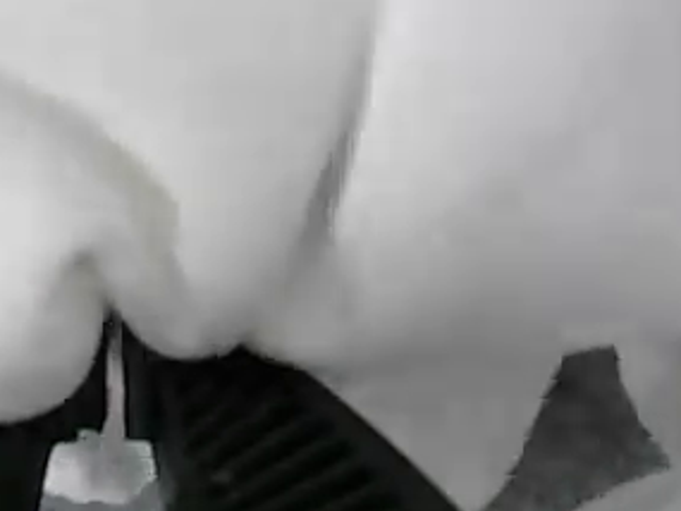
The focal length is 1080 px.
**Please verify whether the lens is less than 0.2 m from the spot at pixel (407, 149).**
yes

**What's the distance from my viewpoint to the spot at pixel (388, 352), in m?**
0.119 m

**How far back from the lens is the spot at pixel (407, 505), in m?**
0.095 m

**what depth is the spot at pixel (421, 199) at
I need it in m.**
0.111 m

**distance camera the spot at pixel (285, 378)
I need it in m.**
0.111 m

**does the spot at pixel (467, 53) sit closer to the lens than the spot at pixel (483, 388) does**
yes

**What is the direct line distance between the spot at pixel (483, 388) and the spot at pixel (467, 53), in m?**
0.041 m

